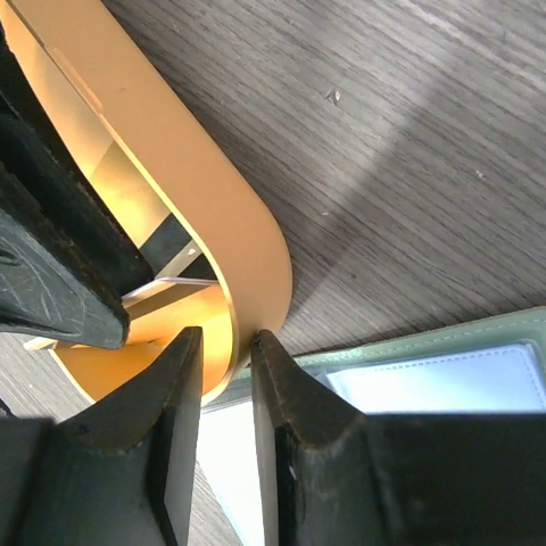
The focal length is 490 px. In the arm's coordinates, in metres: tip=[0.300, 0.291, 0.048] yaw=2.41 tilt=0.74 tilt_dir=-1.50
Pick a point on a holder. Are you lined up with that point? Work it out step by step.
Holder: pixel (452, 375)
Going straight down, the gripper lands at: (281, 297)
Error right in the image: about 0.060 m
Error up in the image: about -0.008 m
Image right, in the arm's axes = (cos(yaw), sin(yaw)) = (cos(2.41), sin(2.41)) = (-0.744, 0.668)
Image up, in the arm's axes = (-sin(yaw), cos(yaw)) = (-0.668, -0.744)
Move = error right * image right + error up * image up = 0.060 * (-0.744, 0.668) + (-0.008) * (-0.668, -0.744) = (-0.039, 0.046) m
Target = tip + move = (0.300, 0.291) + (-0.039, 0.046) = (0.261, 0.337) m
Length of the move = sqrt((-0.039)^2 + 0.046^2) = 0.060 m
Lined up (within 0.02 m)? 0.060 >= 0.02, so no
